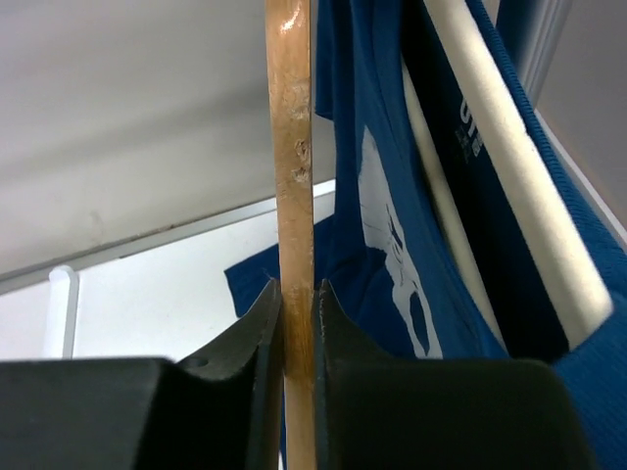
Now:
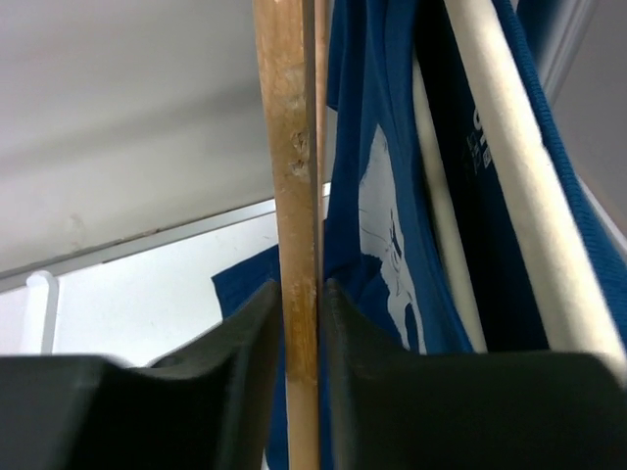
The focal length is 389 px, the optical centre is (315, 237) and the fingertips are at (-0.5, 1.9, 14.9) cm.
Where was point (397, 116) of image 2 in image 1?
[391, 117]
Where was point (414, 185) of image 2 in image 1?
[414, 177]
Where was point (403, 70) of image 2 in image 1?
[393, 76]
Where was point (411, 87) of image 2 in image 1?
[403, 90]
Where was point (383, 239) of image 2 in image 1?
[384, 232]
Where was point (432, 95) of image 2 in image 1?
[421, 95]
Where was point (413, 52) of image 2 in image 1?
[401, 58]
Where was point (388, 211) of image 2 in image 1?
[384, 206]
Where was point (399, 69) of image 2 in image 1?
[389, 74]
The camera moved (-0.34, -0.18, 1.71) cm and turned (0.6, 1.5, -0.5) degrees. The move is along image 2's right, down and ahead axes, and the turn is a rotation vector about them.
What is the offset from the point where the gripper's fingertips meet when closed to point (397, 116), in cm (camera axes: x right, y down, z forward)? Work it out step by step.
Same point in image 1: (391, 117)
Lens distortion: small
Without the rotation = (391, 117) rotated by (-0.6, -1.5, 0.5) degrees = (381, 123)
Parallax in x = 381 - 397 = -16 px
Pixels from centre = 381 - 315 = 66 px
Depth = (focal length * move right - pixels from centre * move ahead) / parallax = (389 * (-0.34) - 66 * 1.71) / (-16) = (-132.26 - 112.86) / (-16) = -245.12 / (-16) = 15.3 cm
Right of the camera = (x - centre x) * depth / focal length = (397 - 315) * 15.3 / 389 = 3.2 cm
Down from the camera = (y - centre y) * depth / focal length = (116 - 237) * 15.3 / 389 = -4.8 cm
From the fingertips = (right, down, depth) - fingertips = (3.2, -4.8, 15.3) - (-0.5, 1.9, 14.9) = (3.7, -6.7, 0.4) cm
Would closing now pinch that exact spot? no
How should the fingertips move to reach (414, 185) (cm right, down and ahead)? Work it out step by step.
Same point in image 1: (414, 177)
Lens distortion: too large to triangulate
Depth by eye ~ 13.1 cm
Right of the camera = (x - centre x) * depth / focal length = (414 - 315) * 13.1 / 389 = 3.3 cm
Down from the camera = (y - centre y) * depth / focal length = (185 - 237) * 13.1 / 389 = -1.8 cm
From the fingertips = (right, down, depth) - fingertips = (3.3, -1.8, 13.1) - (-0.5, 1.9, 14.9) = (3.8, -3.7, -1.8) cm
Would closing now pinch that exact spot? no
